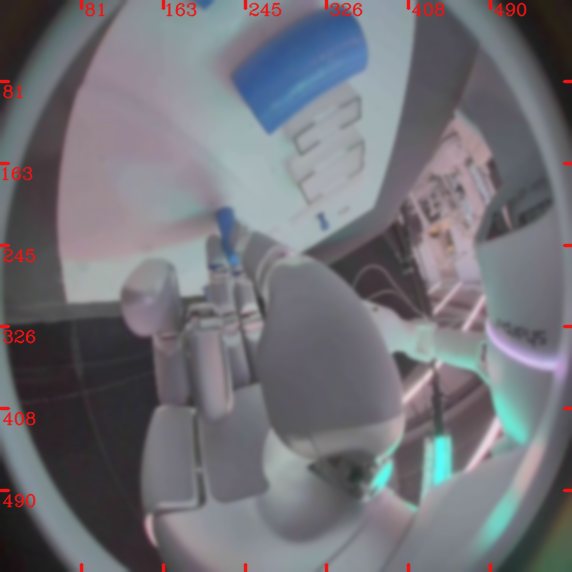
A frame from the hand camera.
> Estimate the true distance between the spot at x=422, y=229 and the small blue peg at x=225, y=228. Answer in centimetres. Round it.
333
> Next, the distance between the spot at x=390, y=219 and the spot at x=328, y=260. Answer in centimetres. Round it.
27
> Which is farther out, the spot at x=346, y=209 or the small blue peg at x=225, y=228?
spot at x=346, y=209
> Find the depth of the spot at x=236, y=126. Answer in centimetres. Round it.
8
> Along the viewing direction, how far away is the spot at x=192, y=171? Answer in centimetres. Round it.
9
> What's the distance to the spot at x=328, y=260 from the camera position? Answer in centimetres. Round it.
60
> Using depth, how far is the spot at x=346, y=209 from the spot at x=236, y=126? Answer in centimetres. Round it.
22
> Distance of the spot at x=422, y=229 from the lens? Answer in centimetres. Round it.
211
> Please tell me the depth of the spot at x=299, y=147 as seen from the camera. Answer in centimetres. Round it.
10
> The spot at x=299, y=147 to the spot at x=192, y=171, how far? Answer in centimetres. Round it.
8
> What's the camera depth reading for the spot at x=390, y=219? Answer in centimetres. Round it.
49
